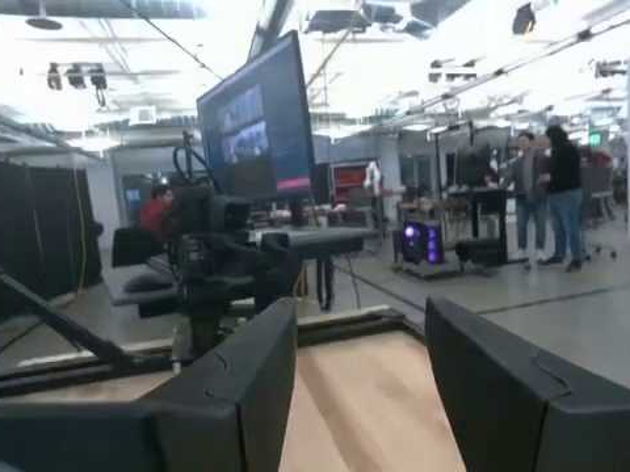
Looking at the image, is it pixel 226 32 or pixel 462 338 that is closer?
pixel 462 338

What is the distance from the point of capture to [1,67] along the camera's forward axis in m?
4.139

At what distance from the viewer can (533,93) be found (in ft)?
18.071

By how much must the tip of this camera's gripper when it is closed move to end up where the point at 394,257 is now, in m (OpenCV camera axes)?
(0.963, 0.248, 5.123)

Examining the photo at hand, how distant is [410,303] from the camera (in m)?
3.967

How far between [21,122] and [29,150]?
32.6 cm

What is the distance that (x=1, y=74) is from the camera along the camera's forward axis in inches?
164.71

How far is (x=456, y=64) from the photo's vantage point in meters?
5.417

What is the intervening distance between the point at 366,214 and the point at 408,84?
67.76 inches

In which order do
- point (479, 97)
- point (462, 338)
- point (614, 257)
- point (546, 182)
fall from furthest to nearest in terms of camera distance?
point (479, 97) > point (614, 257) > point (546, 182) > point (462, 338)

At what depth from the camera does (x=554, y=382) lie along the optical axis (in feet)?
0.203

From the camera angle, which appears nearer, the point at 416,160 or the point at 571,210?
the point at 571,210

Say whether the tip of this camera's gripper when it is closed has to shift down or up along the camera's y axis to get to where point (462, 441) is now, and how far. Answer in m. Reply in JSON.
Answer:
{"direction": "down", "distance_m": 0.022}

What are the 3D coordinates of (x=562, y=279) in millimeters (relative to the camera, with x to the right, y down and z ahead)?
(2522, 449, 4289)

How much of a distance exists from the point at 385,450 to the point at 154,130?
522.5 centimetres

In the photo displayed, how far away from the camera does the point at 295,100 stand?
1.100 m

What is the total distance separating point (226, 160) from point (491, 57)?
5.116 m

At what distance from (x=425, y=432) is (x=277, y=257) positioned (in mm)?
294

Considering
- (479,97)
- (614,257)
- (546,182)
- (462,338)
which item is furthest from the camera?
(479,97)

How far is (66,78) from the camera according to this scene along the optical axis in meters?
4.582

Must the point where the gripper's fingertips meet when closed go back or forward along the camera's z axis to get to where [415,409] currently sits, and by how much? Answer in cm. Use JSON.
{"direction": "forward", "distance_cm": 42.0}

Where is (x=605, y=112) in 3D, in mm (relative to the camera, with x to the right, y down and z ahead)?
(3761, -1604, 5431)

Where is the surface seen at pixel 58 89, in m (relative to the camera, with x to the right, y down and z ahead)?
(-2.769, -1.578, 4.602)

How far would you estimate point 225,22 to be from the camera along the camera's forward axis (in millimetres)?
4521

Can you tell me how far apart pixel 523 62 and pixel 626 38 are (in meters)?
1.167

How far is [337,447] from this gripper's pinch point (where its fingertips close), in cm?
41.5

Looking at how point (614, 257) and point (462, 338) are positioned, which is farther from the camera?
point (614, 257)
